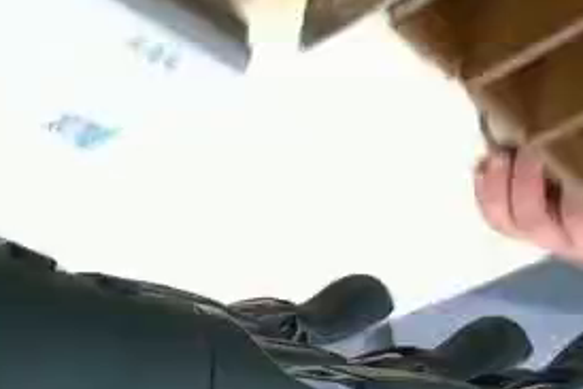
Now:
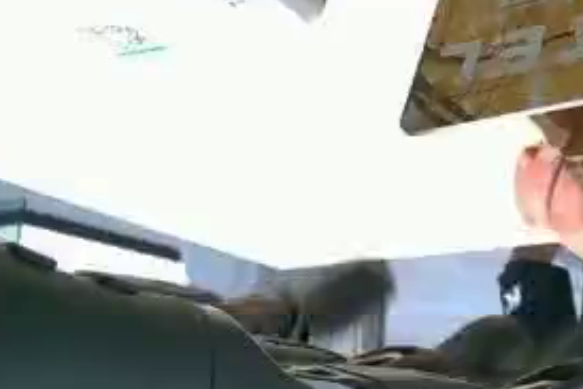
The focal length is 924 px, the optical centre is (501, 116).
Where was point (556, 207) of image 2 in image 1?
[518, 207]
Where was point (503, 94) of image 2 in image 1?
out of view
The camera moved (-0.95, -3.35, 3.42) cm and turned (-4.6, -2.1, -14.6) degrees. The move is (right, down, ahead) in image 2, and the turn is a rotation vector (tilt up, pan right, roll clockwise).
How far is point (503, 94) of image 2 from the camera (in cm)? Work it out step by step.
Match in image 1: out of view, so can't triangulate
Depth: about 11.7 cm
